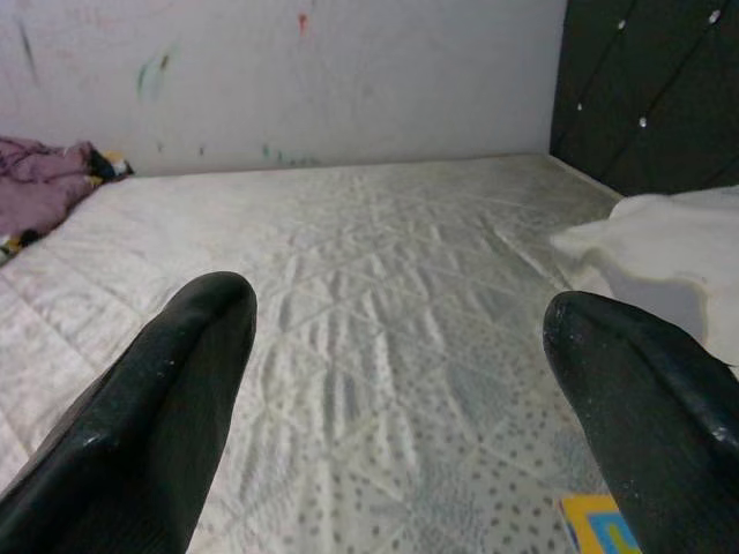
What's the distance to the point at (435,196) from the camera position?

Approx. 109.9 cm

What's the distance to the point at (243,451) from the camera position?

Approx. 45.0 cm

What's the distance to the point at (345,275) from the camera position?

Approx. 76.2 cm

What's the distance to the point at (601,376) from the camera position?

Approx. 8.1 cm

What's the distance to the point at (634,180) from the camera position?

Approx. 98.7 cm

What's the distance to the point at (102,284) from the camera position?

Approx. 77.5 cm

